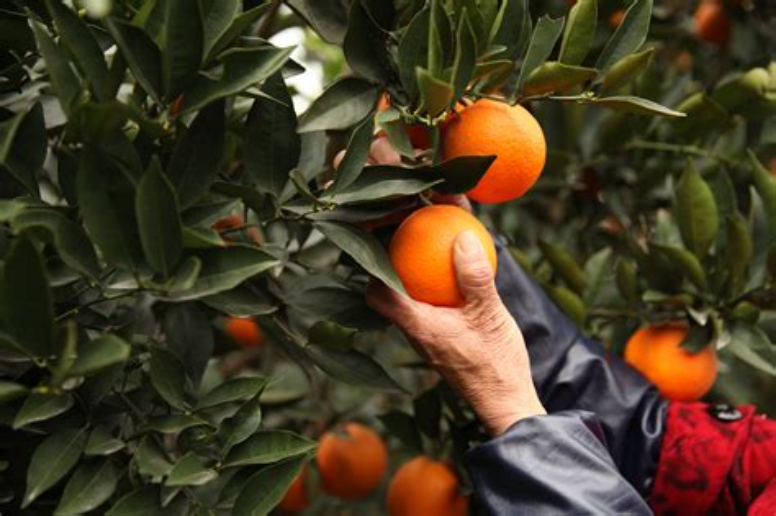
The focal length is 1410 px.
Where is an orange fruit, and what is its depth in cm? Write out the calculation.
Pixel: (434, 253)
Endpoints: (415, 298), (454, 207)
Apparent size = √((454 - 415)² + (298 - 207)²) = 99 px
Physical size ≈ 7.2 cm
Depth = focal length × physical size / apparent size = 1410 × 7.2 / 99 = 102.5 cm
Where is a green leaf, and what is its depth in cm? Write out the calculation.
Pixel: (272, 138)
Endpoints: (267, 192), (275, 74)
Apparent size = √((275 - 267)² + (192 - 74)²) = 118 px
Physical size ≈ 8.3 cm
Depth = focal length × physical size / apparent size = 1410 × 8.3 / 118 = 99.2 cm
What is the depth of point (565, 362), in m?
1.258
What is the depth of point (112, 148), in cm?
87.9
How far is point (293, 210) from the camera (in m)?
0.984
